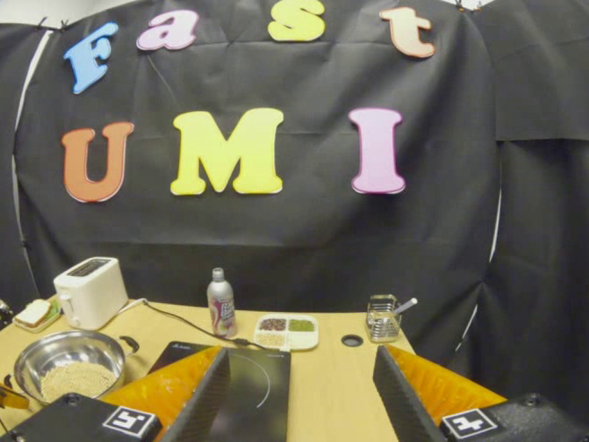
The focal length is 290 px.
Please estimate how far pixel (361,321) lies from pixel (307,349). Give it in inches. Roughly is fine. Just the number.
8
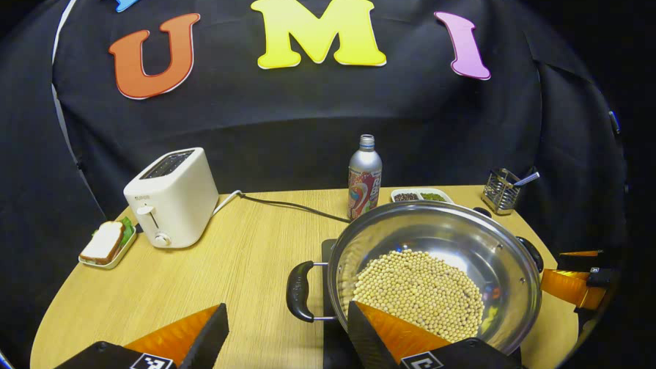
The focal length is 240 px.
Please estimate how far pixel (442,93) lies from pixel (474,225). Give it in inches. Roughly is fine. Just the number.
19
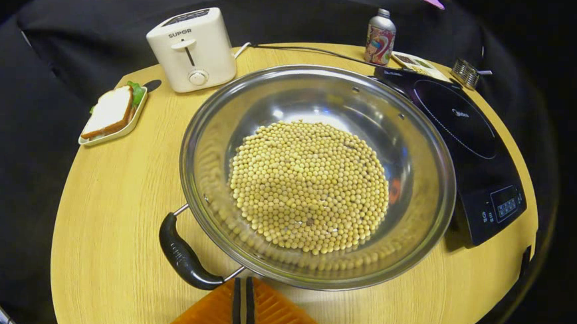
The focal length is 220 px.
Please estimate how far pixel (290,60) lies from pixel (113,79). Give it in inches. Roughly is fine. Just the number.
20
